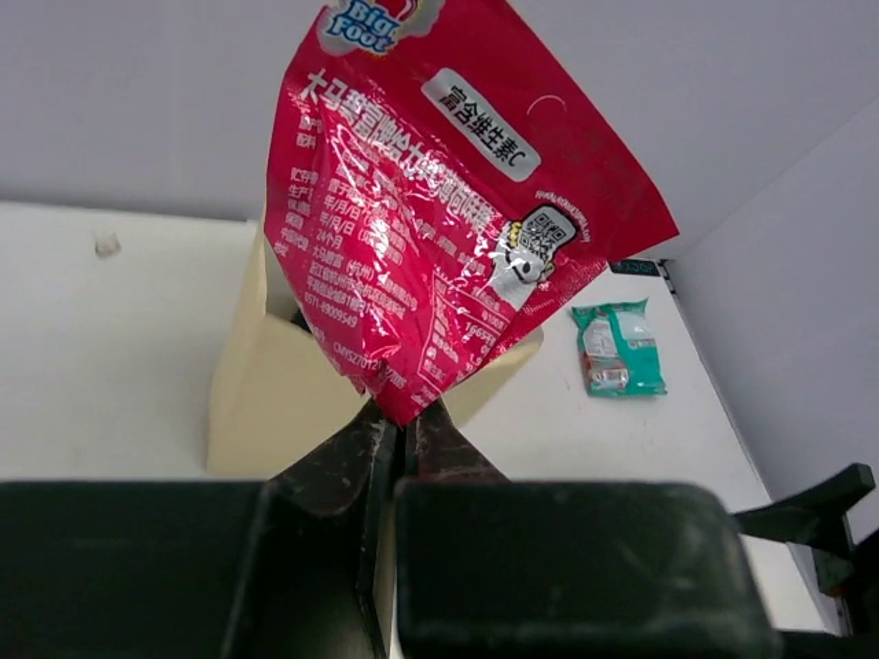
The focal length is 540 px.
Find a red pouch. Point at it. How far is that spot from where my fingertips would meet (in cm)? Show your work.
Where the fingertips would meet: at (409, 395), depth ≈ 14.9 cm
Red pouch: at (440, 206), depth ≈ 11.2 cm
Forward = object depth − fingertip depth = 11.2 − 14.9 = -3.7 cm
Right of the fingertips ≈ 0.8 cm
Down from the fingertips ≈ -4.3 cm
Straight-line distance = √(forward² + right² + down²) = √((-3.7)² + 0.8² + (-4.3)²) = 5.7 cm
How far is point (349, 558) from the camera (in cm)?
6.1
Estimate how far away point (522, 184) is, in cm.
11.3
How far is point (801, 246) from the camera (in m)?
0.775
